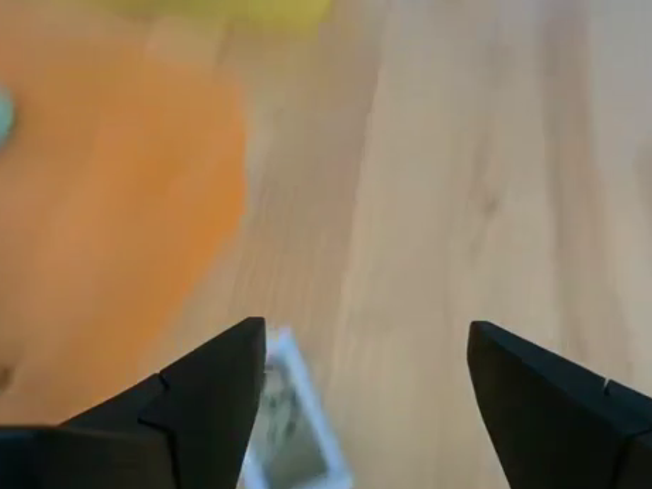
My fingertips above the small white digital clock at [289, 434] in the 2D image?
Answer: yes
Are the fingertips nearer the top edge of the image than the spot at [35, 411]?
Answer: yes
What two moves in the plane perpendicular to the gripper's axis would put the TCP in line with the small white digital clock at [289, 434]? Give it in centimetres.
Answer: left: 2.3; down: 6.6
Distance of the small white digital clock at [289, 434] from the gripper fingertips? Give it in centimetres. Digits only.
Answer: 8.3
